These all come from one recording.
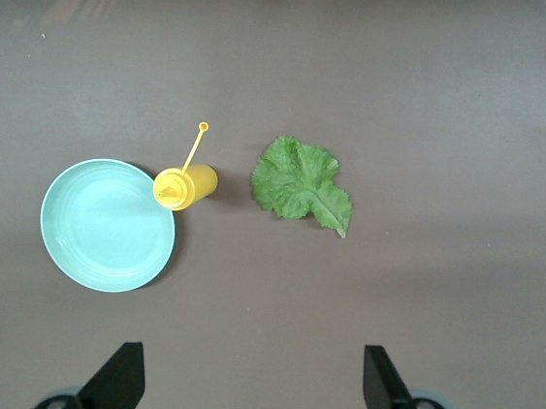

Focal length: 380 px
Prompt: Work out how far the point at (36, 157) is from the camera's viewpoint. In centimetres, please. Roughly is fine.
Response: 57 cm.

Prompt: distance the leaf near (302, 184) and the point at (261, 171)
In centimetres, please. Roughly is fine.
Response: 6 cm.

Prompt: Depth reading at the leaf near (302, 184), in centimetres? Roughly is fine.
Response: 55 cm.

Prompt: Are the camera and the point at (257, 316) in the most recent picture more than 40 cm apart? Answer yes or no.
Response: Yes.

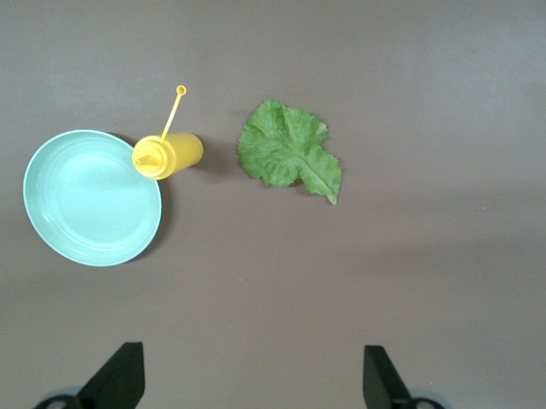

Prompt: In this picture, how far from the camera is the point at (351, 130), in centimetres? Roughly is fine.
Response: 53 cm.

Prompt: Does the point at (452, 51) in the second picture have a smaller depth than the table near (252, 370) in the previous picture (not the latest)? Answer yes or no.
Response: Yes.

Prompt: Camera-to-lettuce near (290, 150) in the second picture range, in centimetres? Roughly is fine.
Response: 53 cm.

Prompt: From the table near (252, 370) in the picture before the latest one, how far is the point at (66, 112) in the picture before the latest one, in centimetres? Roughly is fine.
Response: 49 cm.

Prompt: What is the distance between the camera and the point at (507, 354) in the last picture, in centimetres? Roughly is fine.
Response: 59 cm.

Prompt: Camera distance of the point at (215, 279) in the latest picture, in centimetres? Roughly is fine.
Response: 58 cm.

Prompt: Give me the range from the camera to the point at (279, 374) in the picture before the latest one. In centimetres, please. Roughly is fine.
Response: 60 cm.

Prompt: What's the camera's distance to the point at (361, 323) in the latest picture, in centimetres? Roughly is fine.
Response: 59 cm.

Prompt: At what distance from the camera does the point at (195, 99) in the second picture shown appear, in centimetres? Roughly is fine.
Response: 53 cm.

